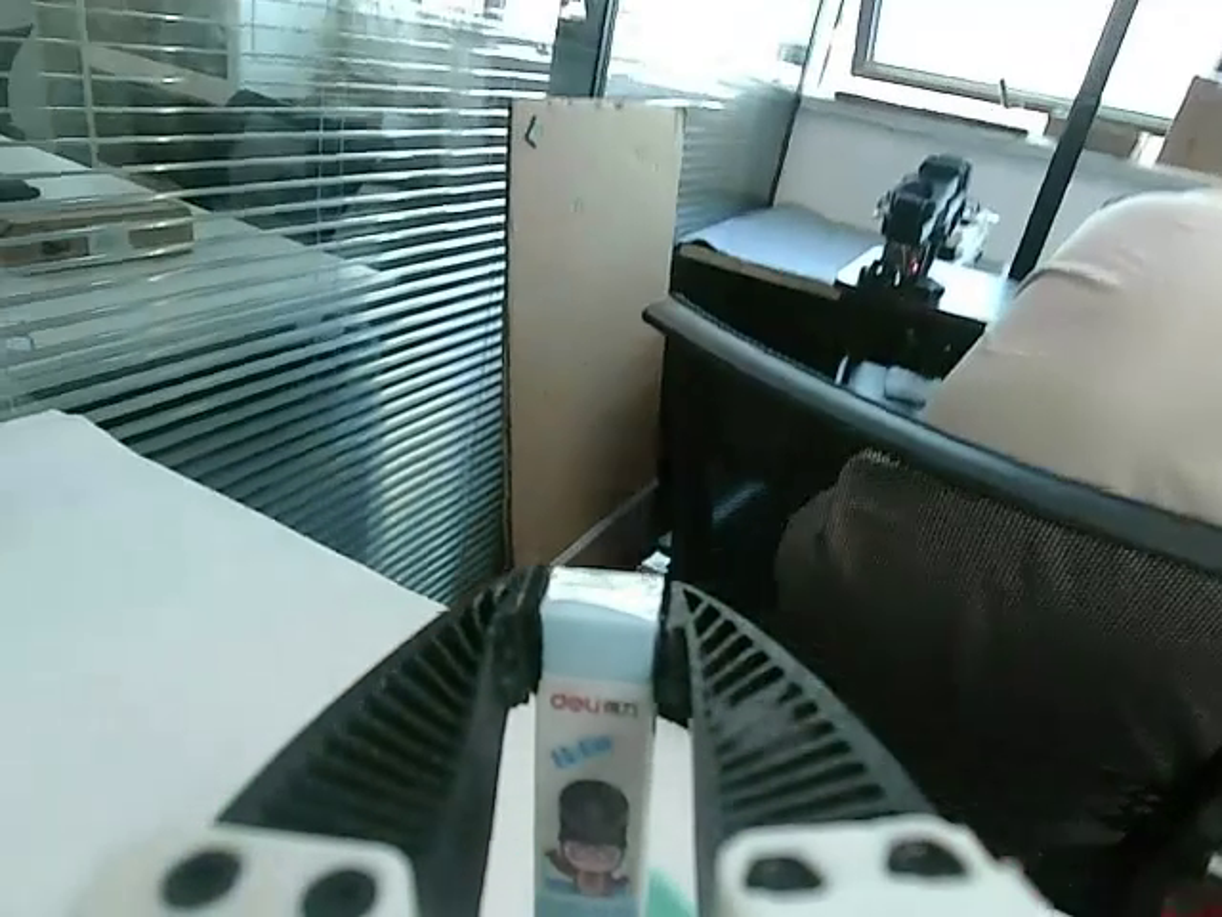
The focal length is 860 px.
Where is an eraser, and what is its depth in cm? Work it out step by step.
Pixel: (596, 755)
Endpoints: (536, 758), (652, 760)
Span in the image = √((652 − 536)² + (760 − 758)²) = 116 px
Actual span ≈ 1.8 cm
Depth = focal length × actual span ÷ span in the image = 860 × 1.8 ÷ 116 = 13.3 cm
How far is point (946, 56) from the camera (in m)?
2.012
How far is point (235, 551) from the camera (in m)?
0.517
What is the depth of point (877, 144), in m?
2.126
